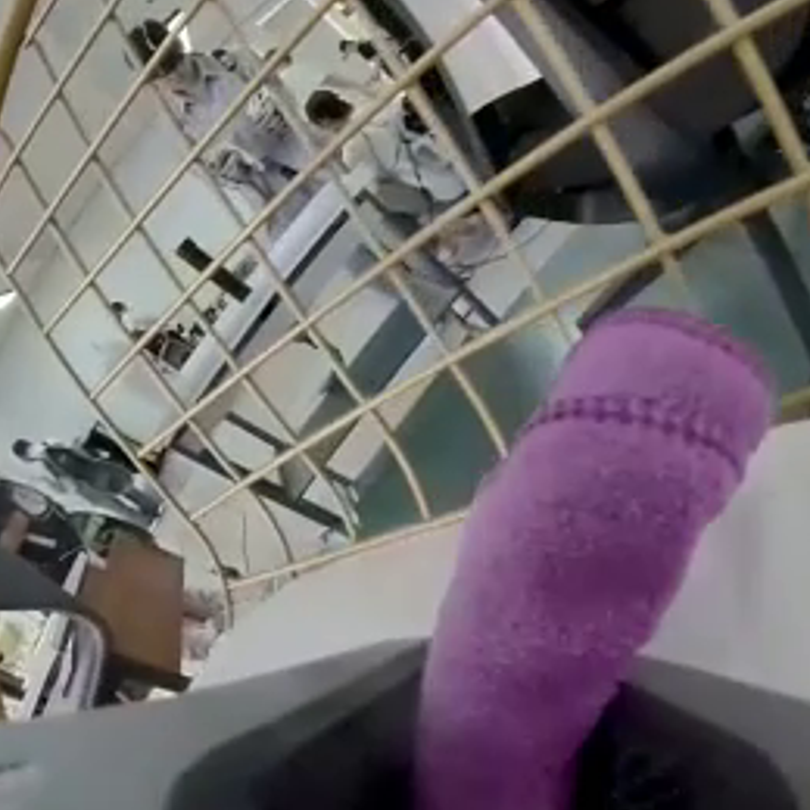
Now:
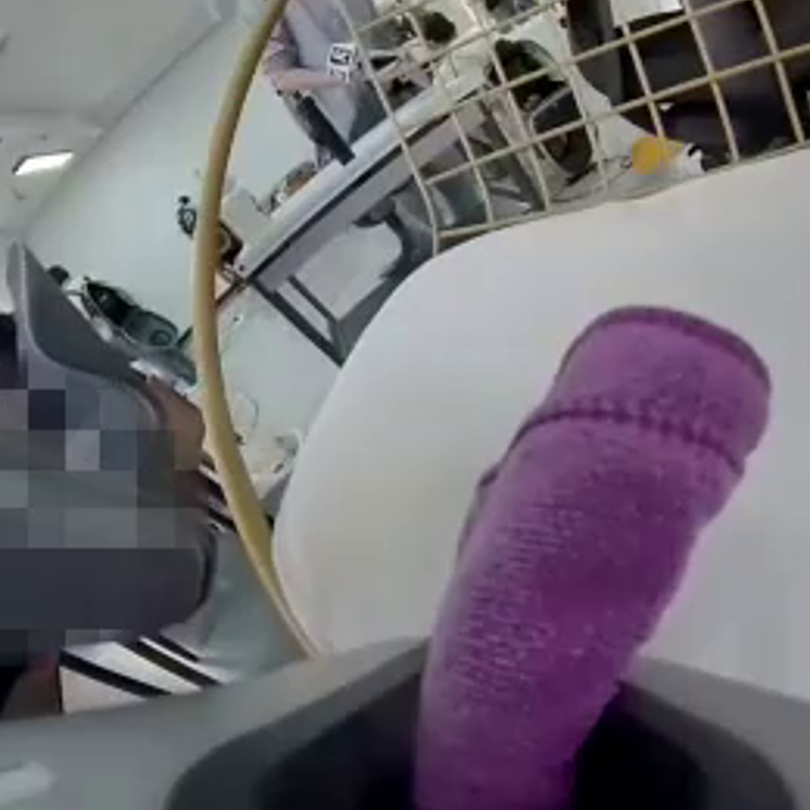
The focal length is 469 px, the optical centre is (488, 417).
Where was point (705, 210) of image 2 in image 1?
hidden
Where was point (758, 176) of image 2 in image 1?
hidden
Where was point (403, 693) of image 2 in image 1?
on the gripper
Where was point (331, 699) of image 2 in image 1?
on the gripper
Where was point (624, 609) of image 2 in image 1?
on the gripper
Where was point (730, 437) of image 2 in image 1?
on the gripper
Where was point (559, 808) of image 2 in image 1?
on the gripper
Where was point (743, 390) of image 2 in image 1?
on the gripper
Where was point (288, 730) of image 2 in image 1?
on the gripper
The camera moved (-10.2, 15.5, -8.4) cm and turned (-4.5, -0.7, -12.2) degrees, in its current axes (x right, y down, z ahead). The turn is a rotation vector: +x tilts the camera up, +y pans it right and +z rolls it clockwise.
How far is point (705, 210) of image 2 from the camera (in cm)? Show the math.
Match in image 1: hidden, so can't triangulate
Depth by eye ≈ 20.9 cm
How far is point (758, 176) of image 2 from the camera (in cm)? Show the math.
Match in image 1: hidden, so can't triangulate
Depth by eye ≈ 20.4 cm
